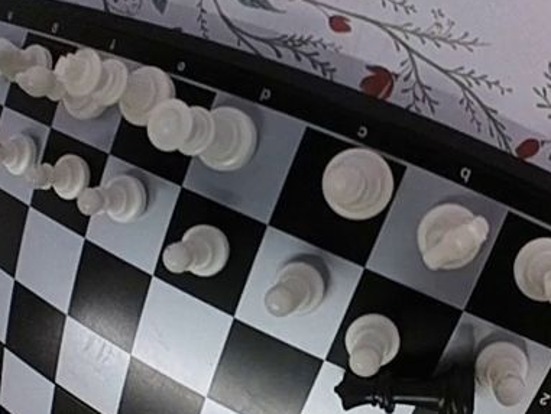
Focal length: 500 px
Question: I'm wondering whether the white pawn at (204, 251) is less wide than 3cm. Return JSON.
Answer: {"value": true}

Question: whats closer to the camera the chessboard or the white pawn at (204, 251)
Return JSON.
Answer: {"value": "white pawn"}

